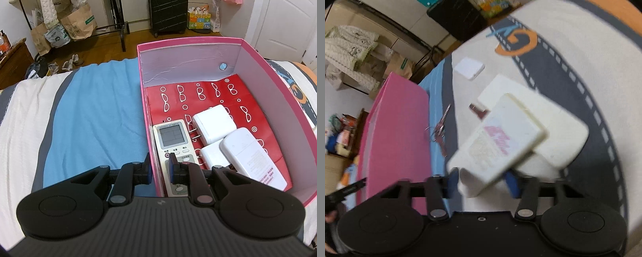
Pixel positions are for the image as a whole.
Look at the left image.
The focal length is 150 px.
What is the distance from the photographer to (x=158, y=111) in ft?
0.853

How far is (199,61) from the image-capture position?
0.859 feet

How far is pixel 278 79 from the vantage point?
16.3 centimetres

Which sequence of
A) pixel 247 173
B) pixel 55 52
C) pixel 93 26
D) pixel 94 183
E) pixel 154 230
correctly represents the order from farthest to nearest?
pixel 55 52 → pixel 93 26 → pixel 247 173 → pixel 94 183 → pixel 154 230

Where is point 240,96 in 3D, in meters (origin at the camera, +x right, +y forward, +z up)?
(0.154, 0.249, 0.052)

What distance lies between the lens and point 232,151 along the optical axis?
17.8 cm

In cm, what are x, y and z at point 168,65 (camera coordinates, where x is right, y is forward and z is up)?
(1.6, 26.2, 10.8)

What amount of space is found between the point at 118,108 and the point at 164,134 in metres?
0.112

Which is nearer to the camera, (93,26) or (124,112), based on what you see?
(124,112)

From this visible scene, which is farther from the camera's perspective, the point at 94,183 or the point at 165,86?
the point at 165,86

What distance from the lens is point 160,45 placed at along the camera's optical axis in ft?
0.737

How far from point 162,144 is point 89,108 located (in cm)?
17.7

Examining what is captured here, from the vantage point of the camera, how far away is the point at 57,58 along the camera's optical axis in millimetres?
1182

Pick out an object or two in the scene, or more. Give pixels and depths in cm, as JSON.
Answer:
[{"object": "blue blanket", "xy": [95, 123], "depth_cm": 26.7}, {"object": "pink box", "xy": [277, 83], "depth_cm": 16.7}, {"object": "white charger", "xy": [214, 123], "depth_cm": 21.0}, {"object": "white flat pack", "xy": [251, 156], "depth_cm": 16.6}, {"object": "remote control", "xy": [173, 138], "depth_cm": 22.3}]

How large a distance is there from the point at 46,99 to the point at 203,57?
40.0 cm

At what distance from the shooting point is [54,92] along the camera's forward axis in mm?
326

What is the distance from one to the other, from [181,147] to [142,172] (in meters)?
0.129

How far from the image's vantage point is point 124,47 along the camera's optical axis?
1.121 m
